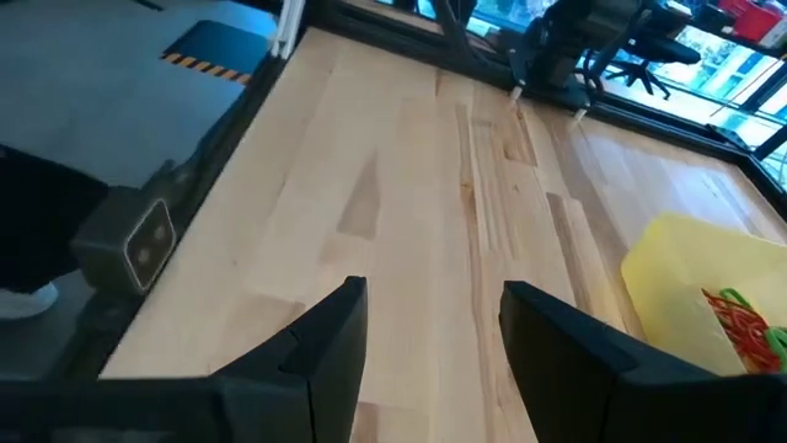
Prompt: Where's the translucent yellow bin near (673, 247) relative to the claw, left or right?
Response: Right

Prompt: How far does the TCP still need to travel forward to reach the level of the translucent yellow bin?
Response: 207 millimetres

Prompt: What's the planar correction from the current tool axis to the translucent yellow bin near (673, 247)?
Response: Right by 216 millimetres, down by 81 millimetres

